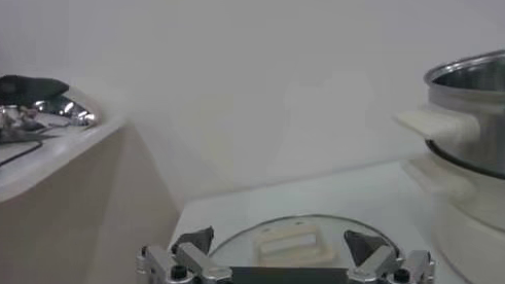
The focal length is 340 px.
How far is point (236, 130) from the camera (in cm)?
67.5
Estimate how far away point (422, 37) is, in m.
0.618
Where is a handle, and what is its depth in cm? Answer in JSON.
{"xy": [447, 127], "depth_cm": 29.7}
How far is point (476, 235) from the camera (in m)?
0.336
